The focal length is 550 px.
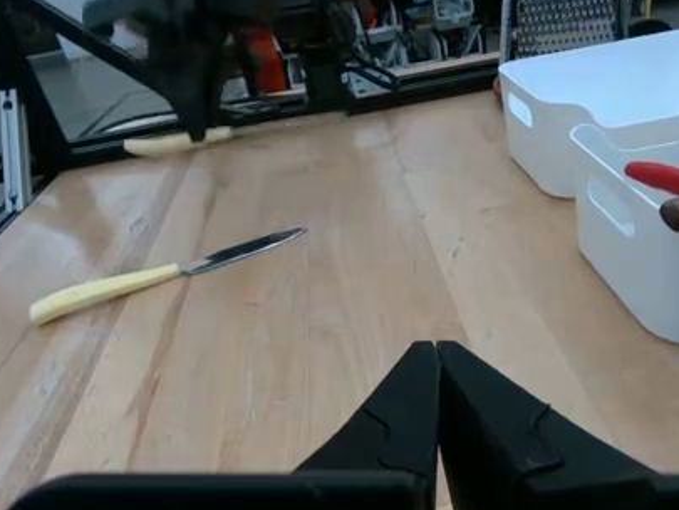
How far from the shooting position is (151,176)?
2.135ft

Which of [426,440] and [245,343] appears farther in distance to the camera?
[245,343]

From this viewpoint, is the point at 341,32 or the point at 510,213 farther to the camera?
the point at 341,32

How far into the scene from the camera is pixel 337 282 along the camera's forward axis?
38.9 cm

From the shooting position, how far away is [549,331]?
0.302 metres

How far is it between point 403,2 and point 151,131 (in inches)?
69.45

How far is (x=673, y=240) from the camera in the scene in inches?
9.39

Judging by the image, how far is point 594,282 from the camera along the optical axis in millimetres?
331

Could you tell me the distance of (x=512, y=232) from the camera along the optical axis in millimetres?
399

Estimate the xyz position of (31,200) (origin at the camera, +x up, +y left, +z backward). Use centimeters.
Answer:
(6.3, 35.7, -65.4)

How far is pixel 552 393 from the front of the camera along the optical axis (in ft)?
0.870

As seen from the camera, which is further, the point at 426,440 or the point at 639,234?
the point at 639,234

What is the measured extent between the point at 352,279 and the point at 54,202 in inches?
16.75

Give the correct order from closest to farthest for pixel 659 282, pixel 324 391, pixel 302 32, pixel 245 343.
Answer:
pixel 659 282, pixel 324 391, pixel 245 343, pixel 302 32

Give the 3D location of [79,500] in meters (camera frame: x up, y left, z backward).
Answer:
(-0.016, 0.017, -0.035)

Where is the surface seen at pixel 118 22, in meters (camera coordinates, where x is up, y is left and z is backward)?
(0.168, 0.160, -0.408)

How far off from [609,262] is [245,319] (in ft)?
0.770

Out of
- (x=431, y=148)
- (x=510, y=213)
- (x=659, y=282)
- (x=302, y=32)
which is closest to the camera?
(x=659, y=282)

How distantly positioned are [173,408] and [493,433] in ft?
0.921

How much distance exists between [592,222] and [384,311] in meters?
0.140

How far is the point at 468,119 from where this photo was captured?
0.617 m

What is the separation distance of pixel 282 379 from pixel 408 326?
83 millimetres

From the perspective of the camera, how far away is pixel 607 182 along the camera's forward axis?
0.283 meters
